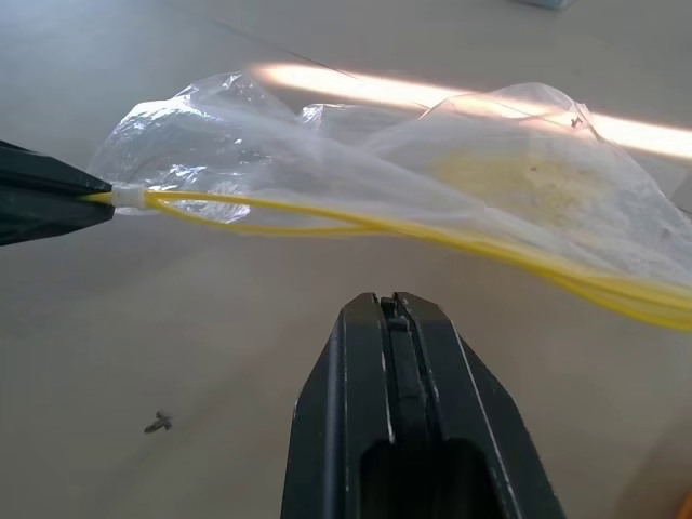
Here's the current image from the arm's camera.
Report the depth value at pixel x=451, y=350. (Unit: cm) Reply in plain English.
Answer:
Around 6.9 centimeters.
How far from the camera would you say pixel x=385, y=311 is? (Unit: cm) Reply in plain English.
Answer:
About 8.4 centimeters.
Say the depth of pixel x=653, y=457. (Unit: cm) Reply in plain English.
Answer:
Estimated at 12.0 centimeters.
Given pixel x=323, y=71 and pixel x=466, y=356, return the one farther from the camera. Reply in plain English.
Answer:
Looks like pixel x=323, y=71.
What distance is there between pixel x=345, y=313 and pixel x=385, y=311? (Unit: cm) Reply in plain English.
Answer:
It's about 0.9 centimeters.
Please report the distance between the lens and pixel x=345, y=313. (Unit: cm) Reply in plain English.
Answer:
Its depth is about 8.1 centimeters.
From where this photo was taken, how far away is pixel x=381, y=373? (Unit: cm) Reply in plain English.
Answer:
It's roughly 6.4 centimeters from the lens.
